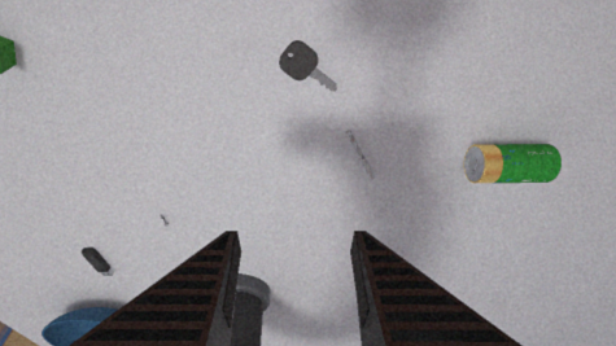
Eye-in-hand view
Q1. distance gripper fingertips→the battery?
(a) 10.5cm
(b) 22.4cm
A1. b

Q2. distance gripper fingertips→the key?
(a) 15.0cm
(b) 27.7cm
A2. a

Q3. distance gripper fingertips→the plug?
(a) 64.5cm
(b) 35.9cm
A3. b

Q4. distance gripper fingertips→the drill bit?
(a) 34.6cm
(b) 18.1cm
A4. b

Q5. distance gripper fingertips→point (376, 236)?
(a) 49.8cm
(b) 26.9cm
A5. b

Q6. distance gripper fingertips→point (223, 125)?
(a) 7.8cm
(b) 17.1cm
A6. b

